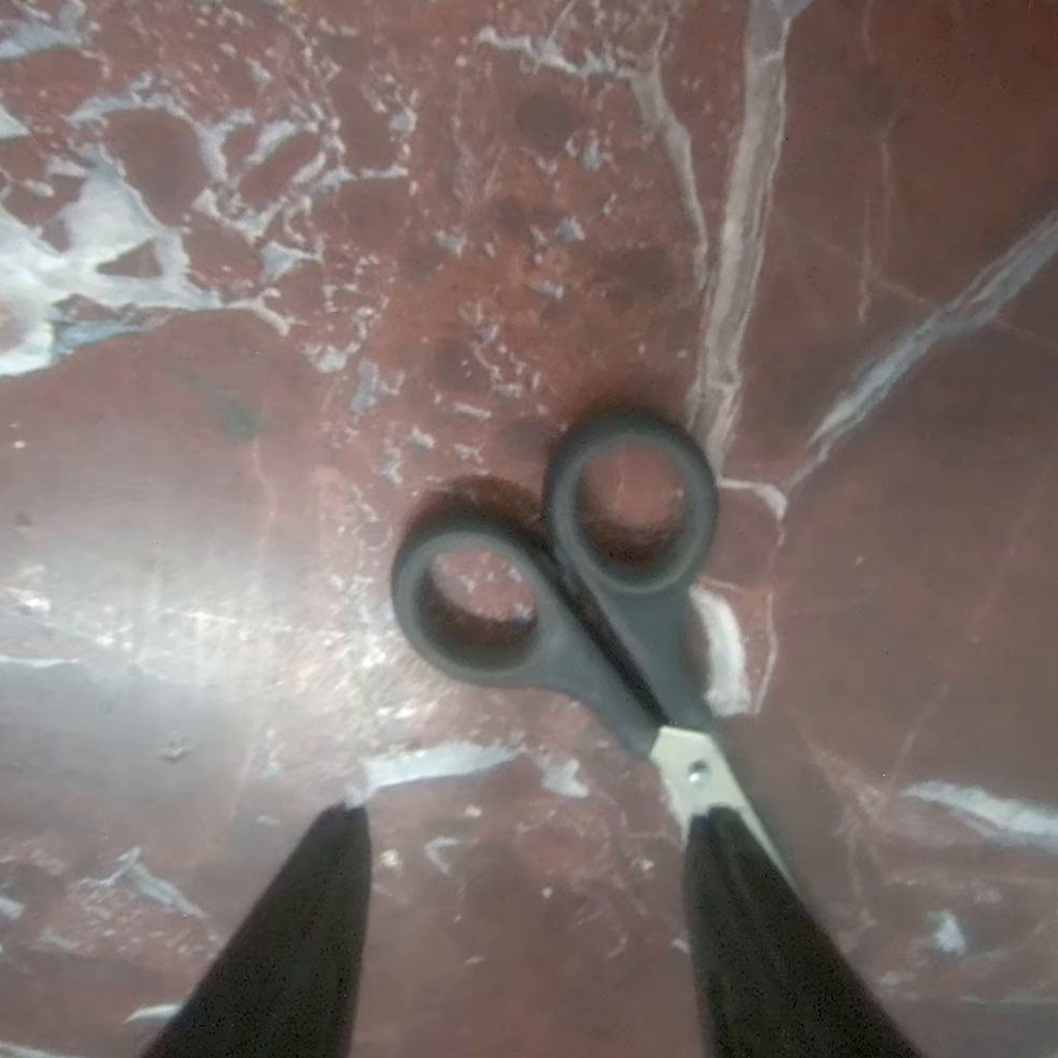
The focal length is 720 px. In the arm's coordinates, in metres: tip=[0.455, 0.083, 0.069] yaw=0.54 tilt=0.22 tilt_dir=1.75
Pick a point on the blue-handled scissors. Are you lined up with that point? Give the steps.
Blue-handled scissors: at (600, 646)
Spot straight below the gripper: (506, 629)
Offset right in the image ≈ 0.017 m
Offset up in the image ≈ 0.000 m
Image right, in the arm's axes = (cos(yaw), sin(yaw)) = (cos(0.54), sin(0.54)) = (0.858, 0.514)
Image up, in the arm's axes = (-sin(yaw), cos(yaw)) = (-0.514, 0.858)
Move = offset right * image right + offset up * image up = 0.017 * (0.858, 0.514) + 0.000 * (-0.514, 0.858) = (0.015, 0.009) m
New position = tip + move = (0.455, 0.083) + (0.015, 0.009) = (0.470, 0.092) m
Length of the move = sqrt(0.015^2 + 0.009^2) = 0.017 m
Lined up (within 0.02 m)? 0.017 < 0.02, so yes
